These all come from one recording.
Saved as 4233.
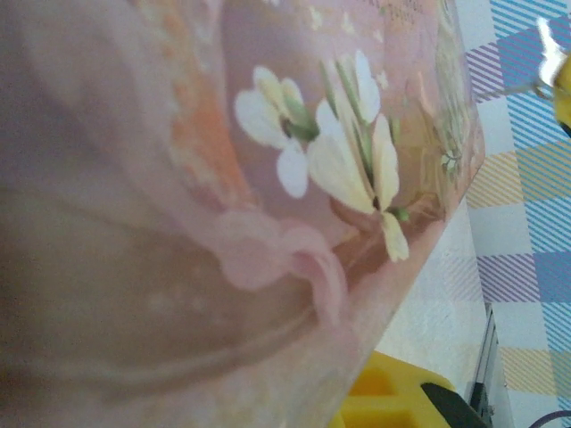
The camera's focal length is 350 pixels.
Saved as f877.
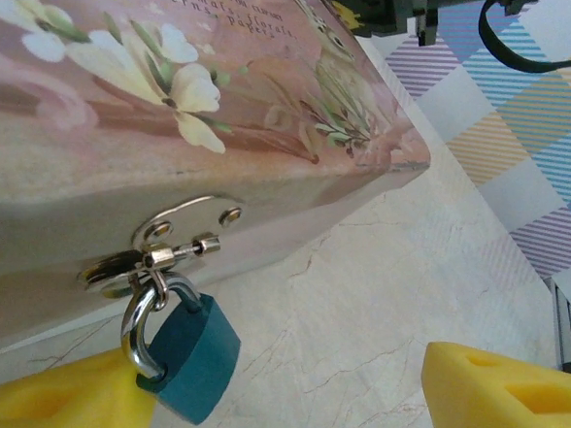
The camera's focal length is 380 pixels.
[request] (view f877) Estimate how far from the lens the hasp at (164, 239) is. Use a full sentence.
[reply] Relative to the camera, the hasp at (164, 239) sits at a depth of 0.07 meters.
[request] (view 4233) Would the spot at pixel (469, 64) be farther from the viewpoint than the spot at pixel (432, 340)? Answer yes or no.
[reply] Yes.
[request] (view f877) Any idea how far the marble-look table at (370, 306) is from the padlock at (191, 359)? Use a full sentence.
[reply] From the marble-look table at (370, 306) to the padlock at (191, 359) it is 0.16 meters.
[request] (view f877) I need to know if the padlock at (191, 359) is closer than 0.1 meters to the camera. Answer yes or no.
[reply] Yes.
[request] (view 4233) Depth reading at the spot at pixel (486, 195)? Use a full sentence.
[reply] Measured from the camera, the spot at pixel (486, 195) is 0.60 meters away.
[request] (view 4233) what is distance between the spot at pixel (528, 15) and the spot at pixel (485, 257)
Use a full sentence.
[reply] The real-world distance between the spot at pixel (528, 15) and the spot at pixel (485, 257) is approximately 0.39 meters.
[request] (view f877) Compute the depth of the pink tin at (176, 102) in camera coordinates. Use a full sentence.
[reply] From the lens, the pink tin at (176, 102) is about 0.07 meters away.
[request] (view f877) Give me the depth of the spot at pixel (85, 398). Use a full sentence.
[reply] From where the picture was taken, the spot at pixel (85, 398) is about 0.06 meters away.
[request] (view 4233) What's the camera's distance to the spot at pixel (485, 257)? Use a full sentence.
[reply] From where the picture was taken, the spot at pixel (485, 257) is about 0.62 meters away.
